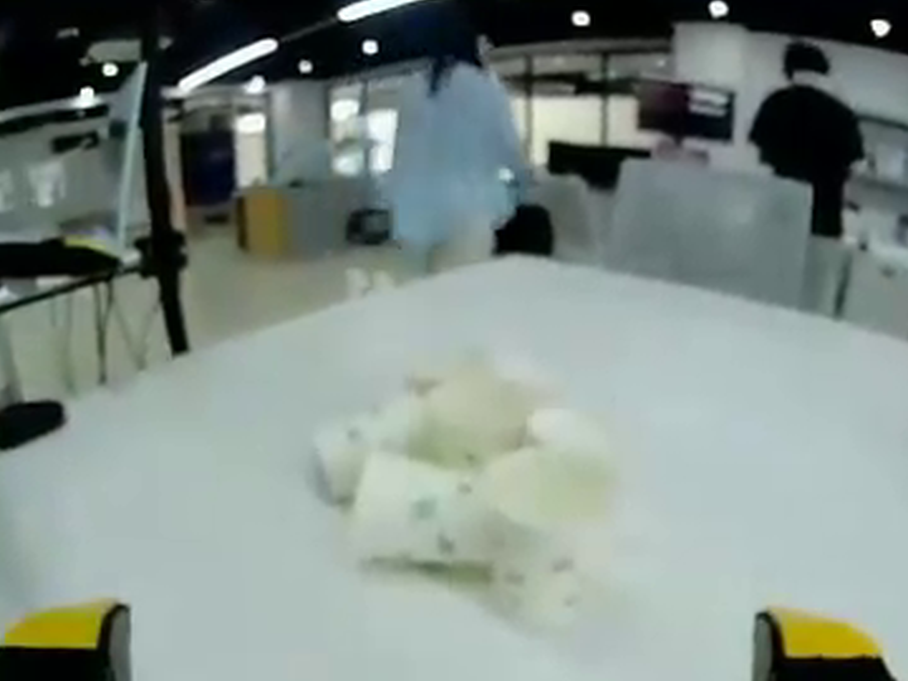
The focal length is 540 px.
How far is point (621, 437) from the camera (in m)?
0.466
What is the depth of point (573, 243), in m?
2.026
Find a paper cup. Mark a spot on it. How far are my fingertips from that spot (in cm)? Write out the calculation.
Where the fingertips would meet: pixel (478, 598), depth: about 12.8 cm
Paper cup: pixel (417, 510), depth: about 29.8 cm
Forward = object depth - fingertip depth = 29.8 - 12.8 = 17.0 cm
Right of the fingertips: about -2.0 cm
Down from the fingertips: about 1.9 cm
Straight-line distance = sqrt(forward^2 + right^2 + down^2) = sqrt(17.0^2 + (-2.0)^2 + 1.9^2) = 17.2 cm
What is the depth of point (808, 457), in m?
0.410
